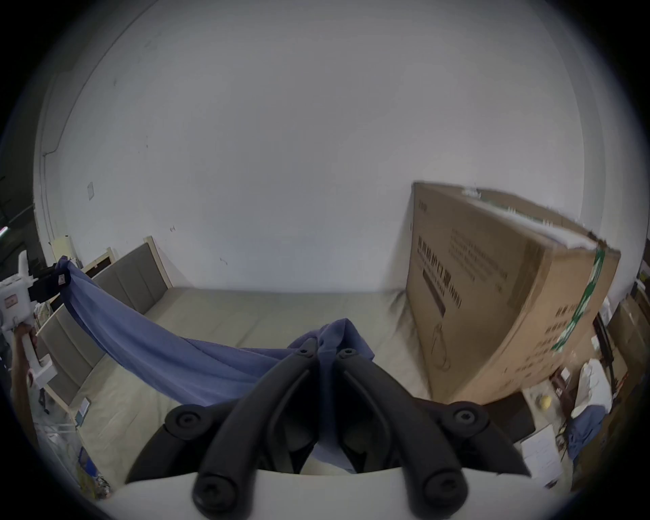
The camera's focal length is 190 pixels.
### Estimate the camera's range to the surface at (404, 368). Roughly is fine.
0.51 m.

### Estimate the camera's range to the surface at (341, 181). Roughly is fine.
0.72 m.

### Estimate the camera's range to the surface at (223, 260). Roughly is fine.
0.96 m.

